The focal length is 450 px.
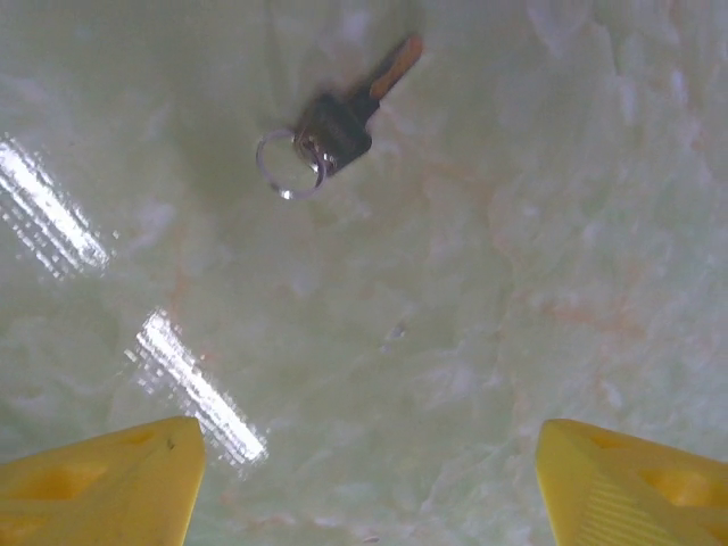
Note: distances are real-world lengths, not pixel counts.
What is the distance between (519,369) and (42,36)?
218 mm

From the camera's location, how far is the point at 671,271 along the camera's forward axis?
0.731 feet

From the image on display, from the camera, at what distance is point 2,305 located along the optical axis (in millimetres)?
137

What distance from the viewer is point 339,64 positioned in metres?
0.138

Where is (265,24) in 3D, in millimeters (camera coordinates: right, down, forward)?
(-28, -71, 128)

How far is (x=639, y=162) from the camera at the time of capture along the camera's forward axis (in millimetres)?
189

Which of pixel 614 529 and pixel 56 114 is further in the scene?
pixel 56 114

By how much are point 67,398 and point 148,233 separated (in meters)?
0.068

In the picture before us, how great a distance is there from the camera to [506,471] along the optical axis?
249mm

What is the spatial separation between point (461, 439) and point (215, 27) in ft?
0.674

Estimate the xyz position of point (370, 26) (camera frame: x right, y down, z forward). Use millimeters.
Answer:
(2, -75, 136)

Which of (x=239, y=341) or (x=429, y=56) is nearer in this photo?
(x=429, y=56)

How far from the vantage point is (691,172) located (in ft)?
0.656

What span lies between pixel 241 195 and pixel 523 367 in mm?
157

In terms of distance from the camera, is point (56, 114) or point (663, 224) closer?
point (56, 114)

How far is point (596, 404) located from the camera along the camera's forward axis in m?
0.249

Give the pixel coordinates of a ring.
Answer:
[287, 193]

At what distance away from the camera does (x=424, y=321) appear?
7.44 inches
